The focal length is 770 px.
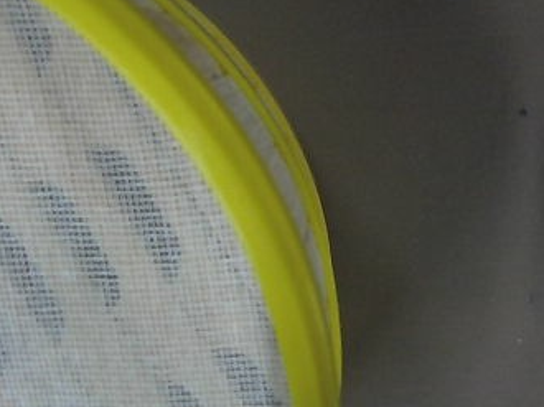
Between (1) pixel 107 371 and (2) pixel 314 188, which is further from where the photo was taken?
(2) pixel 314 188

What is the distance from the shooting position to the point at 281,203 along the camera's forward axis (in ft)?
0.409

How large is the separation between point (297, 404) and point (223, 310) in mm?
27

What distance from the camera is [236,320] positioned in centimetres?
14.6

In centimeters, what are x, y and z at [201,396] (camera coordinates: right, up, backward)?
(-1.4, -3.8, -15.2)

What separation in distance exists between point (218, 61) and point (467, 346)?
14.9 centimetres

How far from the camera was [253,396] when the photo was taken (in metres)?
0.149

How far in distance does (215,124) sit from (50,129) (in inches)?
1.54

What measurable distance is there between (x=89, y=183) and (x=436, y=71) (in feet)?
0.417

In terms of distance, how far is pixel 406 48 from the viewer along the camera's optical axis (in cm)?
23.2

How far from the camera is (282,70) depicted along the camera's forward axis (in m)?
0.235

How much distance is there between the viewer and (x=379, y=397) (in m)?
0.253

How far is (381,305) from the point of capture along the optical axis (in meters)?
0.247

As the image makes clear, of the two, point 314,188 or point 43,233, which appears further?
point 314,188

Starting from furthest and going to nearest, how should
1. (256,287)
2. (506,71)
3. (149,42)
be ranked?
(506,71) → (256,287) → (149,42)

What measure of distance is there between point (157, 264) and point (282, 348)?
3.5 centimetres

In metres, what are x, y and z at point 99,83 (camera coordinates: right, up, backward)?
(-0.031, 0.022, -0.139)

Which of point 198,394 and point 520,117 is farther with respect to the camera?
point 520,117

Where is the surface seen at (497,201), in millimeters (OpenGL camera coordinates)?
(71, 0, -239)

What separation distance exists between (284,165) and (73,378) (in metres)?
0.063

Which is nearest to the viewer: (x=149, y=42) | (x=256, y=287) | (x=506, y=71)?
(x=149, y=42)

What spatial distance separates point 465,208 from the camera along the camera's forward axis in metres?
0.240

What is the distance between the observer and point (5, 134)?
0.145m
